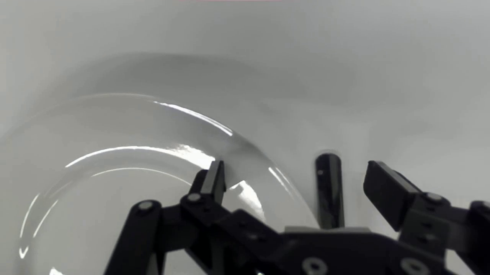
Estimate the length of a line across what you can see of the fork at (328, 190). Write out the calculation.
True span ~ 1.6 cm
Edge pixels: (316, 191), (342, 190)
Span in pixels = sqrt((342 - 316)**2 + (191 - 190)**2) = 26 px
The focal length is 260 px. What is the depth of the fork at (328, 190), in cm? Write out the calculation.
Distance from the camera = focal length * true span / span in pixels = 260 * 1.6 / 26 = 16.0 cm
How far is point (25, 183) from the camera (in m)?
0.189
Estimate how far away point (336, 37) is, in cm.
16.3
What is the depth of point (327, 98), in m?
0.166
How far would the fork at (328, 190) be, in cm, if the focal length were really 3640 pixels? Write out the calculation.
Distance from the camera = focal length * true span / span in pixels = 3640 * 1.6 / 26 = 224.0 cm
